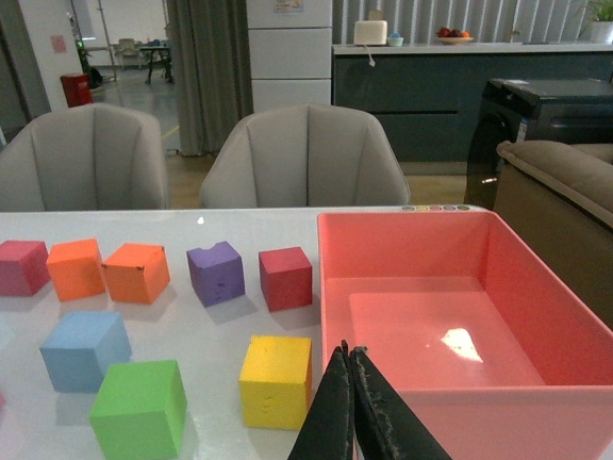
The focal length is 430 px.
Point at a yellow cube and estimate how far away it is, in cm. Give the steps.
Location: (276, 380)
Endpoints: (272, 428), (278, 335)
Size in pixels = √((278 − 272)² + (428 − 335)²) = 93 px
True size ≈ 8.6 cm
Distance = focal length × true size ÷ size in pixels = 430 × 8.6 ÷ 93 = 39.8 cm
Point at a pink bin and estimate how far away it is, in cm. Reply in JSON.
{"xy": [595, 415], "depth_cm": 31.7}
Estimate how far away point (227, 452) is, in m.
0.383
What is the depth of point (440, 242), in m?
0.599
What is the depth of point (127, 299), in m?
0.584
